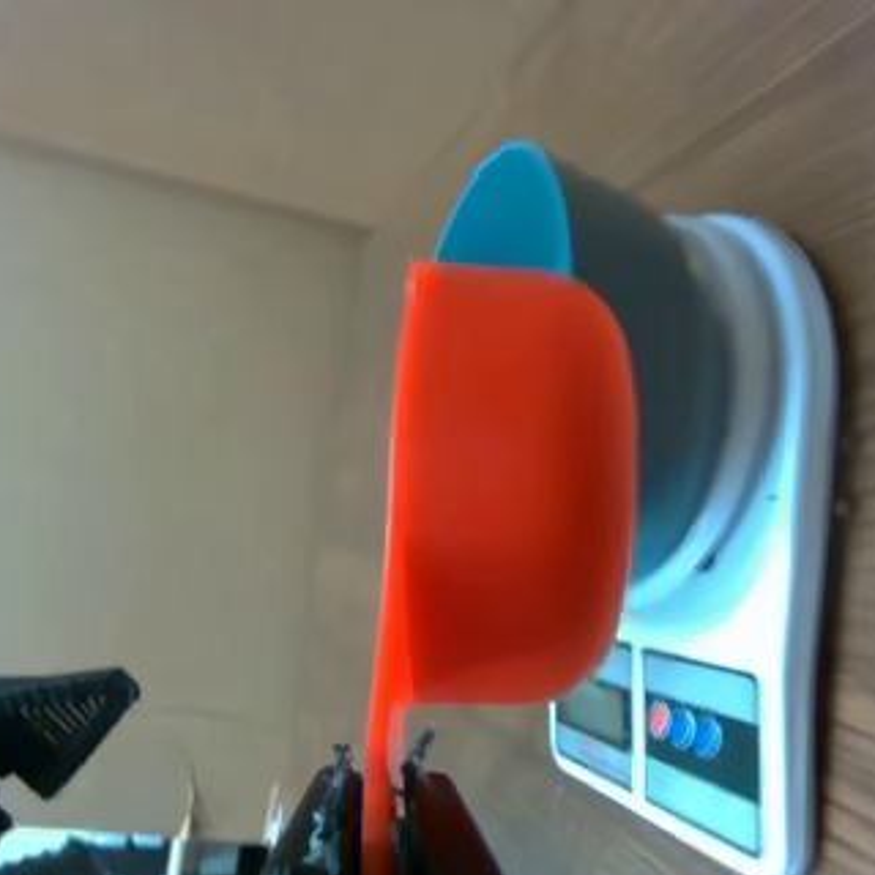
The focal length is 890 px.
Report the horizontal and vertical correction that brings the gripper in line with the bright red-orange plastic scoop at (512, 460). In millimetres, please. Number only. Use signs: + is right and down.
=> +12, -32
